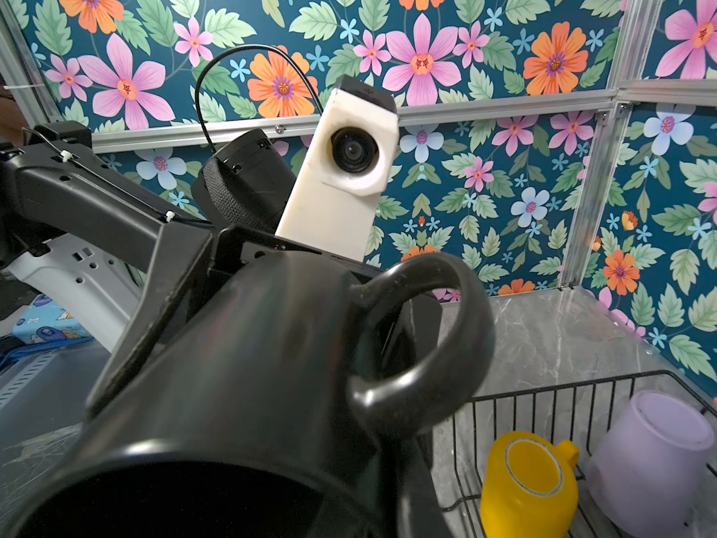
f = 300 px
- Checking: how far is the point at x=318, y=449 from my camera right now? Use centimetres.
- about 5.7 cm
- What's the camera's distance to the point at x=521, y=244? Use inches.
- about 27.9 in
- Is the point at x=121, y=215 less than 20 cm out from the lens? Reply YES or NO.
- NO
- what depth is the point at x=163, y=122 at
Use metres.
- about 0.562 m
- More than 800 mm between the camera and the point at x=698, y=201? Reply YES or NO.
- NO
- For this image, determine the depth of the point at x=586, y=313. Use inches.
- about 24.1 in
